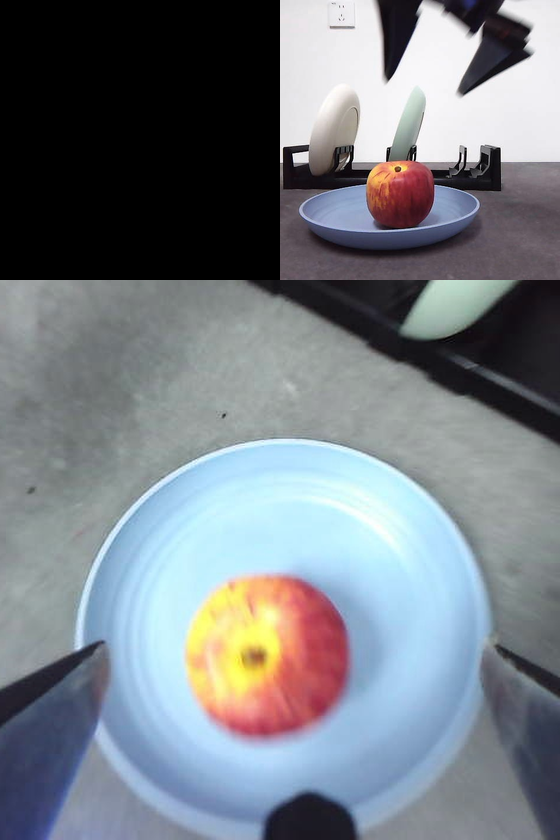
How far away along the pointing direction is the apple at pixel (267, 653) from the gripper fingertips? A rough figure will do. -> 0.07 m more.
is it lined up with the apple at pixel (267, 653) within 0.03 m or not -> no
